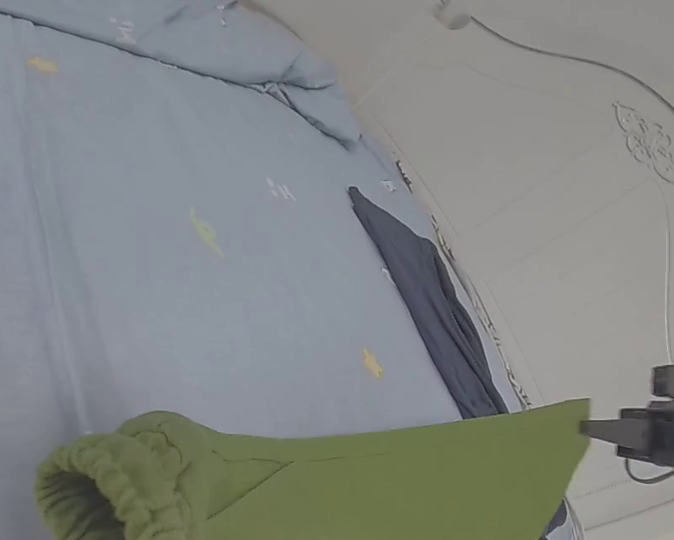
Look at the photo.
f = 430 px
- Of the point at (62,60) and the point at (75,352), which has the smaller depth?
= point at (75,352)
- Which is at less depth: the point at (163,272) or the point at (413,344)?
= point at (163,272)
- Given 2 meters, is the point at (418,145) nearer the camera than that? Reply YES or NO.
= YES
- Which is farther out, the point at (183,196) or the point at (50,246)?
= point at (183,196)
